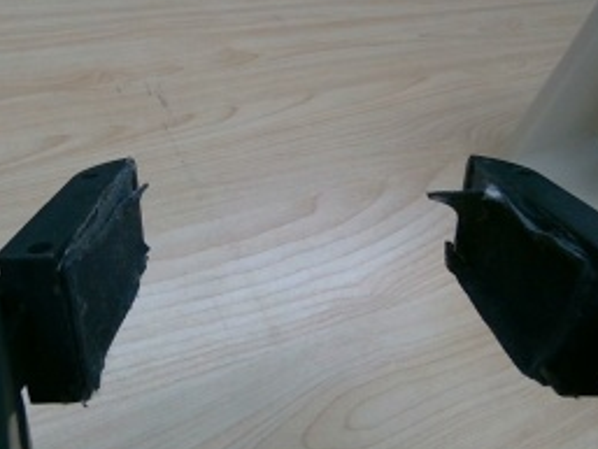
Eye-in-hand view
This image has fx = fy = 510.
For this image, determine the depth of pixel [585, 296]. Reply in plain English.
Judging by eye, pixel [585, 296] is 7.6 centimeters from the camera.
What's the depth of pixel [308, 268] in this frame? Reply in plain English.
The camera sees pixel [308, 268] at a depth of 28.4 centimeters.
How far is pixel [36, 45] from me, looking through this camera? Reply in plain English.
In this image, the depth of pixel [36, 45] is roughly 37.1 centimeters.
